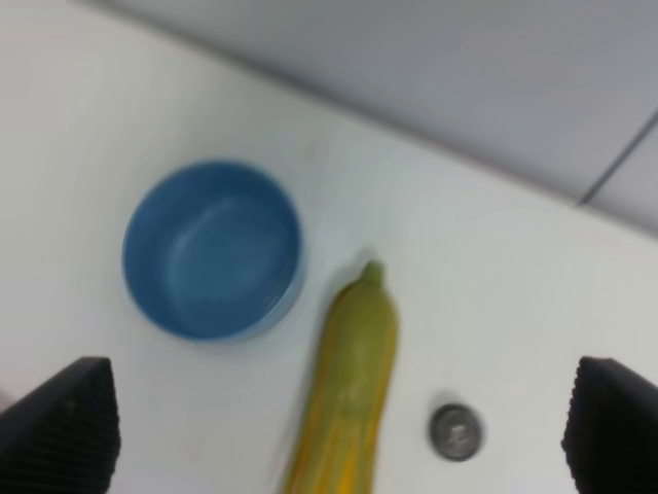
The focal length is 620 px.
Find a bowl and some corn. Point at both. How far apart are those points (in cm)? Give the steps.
Bowl: at (213, 249), depth ≈ 44.8 cm
Corn: at (355, 381), depth ≈ 38.2 cm
Gap in the image plane ≈ 12.9 cm
Depth gap = 44.8 − 38.2 = 6.6 cm
Straight-line distance = √(gap in the image plane² + depth gap²) = √(12.9² + 6.6²) = 14.5 cm
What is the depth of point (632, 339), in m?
0.38
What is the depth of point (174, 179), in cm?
43.0
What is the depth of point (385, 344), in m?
0.39
